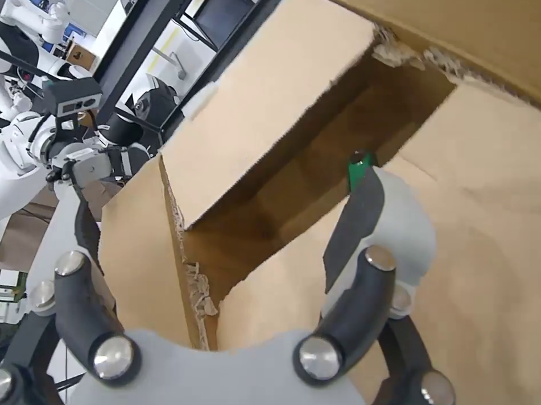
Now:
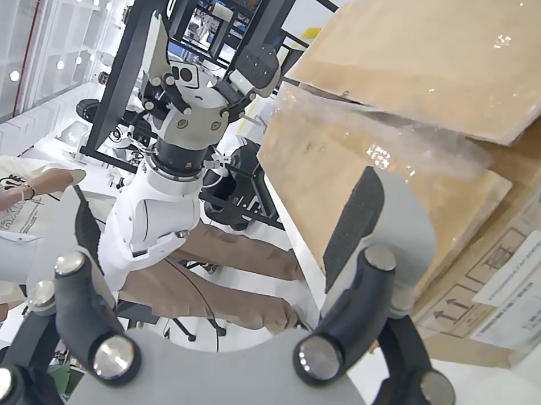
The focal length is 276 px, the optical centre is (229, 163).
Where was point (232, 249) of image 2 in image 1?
hidden
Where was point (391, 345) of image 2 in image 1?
on the gripper
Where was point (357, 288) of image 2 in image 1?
on the gripper
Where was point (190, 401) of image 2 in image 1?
on the gripper
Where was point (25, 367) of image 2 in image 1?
on the gripper
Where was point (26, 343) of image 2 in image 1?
on the gripper
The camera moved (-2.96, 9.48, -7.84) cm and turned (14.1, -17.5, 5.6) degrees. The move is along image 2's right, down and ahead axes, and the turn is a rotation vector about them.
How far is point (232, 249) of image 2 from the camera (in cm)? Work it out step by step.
Same point in image 1: hidden, so can't triangulate
Depth by eye ≈ 115.2 cm
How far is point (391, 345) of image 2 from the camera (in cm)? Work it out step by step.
Same point in image 1: it moves with the camera, so can't triangulate
Depth by eye ≈ 7.7 cm
